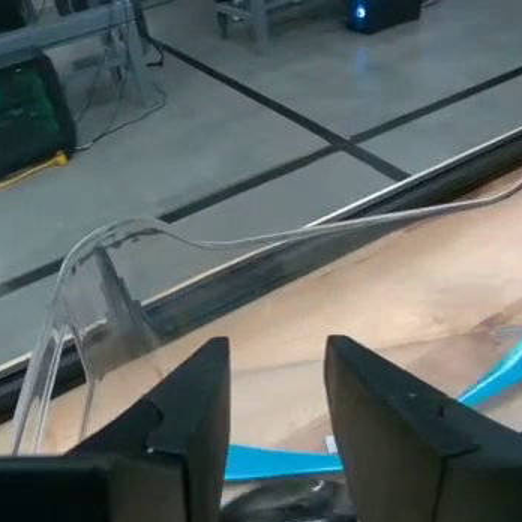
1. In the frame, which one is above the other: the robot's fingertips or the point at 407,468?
the robot's fingertips
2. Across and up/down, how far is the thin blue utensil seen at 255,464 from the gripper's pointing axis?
left: 0.003 m, then down: 0.108 m
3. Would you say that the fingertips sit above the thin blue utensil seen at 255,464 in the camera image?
yes
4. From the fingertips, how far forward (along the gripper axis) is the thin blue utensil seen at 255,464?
0.089 m
